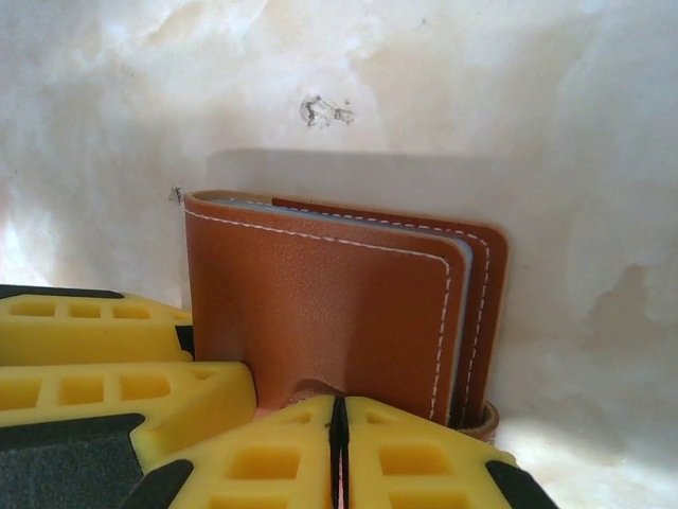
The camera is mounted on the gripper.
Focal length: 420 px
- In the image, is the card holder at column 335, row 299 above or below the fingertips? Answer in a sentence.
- In the image, the card holder at column 335, row 299 is above the fingertips.
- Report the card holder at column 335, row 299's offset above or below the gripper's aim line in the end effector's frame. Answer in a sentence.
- The up/down offset of the card holder at column 335, row 299 from the tool axis, in the gripper's own frame, is 2.7 cm up.
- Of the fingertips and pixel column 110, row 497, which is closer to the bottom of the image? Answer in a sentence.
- Pixel column 110, row 497 is closer to the bottom edge than the fingertips.
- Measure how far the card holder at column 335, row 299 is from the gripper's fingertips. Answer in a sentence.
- The gap from the gripper tips to the card holder is around 2.8 cm.
